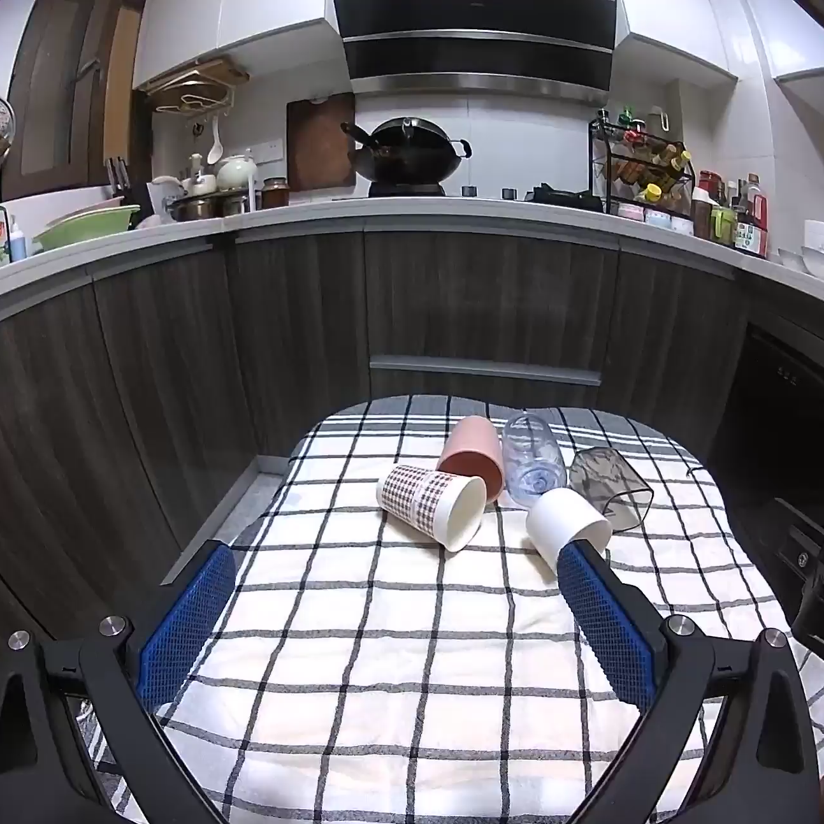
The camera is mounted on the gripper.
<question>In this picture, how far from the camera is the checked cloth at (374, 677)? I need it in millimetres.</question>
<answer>About 246 millimetres.</answer>
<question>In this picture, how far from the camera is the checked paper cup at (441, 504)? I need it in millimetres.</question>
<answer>About 334 millimetres.</answer>
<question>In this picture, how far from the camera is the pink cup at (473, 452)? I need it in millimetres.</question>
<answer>About 390 millimetres.</answer>
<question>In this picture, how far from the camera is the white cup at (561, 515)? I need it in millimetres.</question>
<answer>About 315 millimetres.</answer>
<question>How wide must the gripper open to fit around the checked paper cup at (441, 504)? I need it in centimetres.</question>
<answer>About 5.8 centimetres.</answer>
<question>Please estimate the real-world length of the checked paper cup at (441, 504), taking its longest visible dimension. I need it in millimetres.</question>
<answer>About 107 millimetres.</answer>
